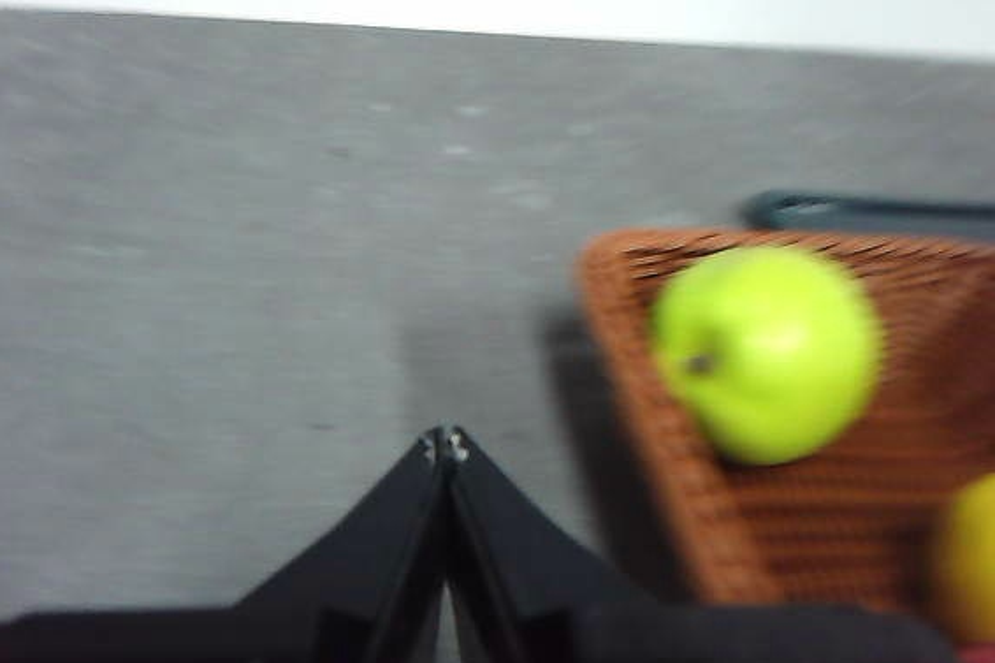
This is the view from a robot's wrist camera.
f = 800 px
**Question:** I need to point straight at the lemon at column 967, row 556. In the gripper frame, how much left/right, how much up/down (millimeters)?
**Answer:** 146 millimetres to the right and 75 millimetres down

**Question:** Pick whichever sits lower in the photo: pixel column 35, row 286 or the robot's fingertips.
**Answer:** the robot's fingertips

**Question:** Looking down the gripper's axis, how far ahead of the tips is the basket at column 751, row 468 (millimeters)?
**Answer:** 130 millimetres

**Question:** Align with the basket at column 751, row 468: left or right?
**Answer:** right

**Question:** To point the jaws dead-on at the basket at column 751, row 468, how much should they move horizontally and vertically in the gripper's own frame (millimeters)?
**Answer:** 109 millimetres to the right and 86 millimetres down

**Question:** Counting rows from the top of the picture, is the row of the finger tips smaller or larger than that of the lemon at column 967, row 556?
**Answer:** smaller

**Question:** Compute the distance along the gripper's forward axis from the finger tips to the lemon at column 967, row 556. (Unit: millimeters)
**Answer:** 69 millimetres

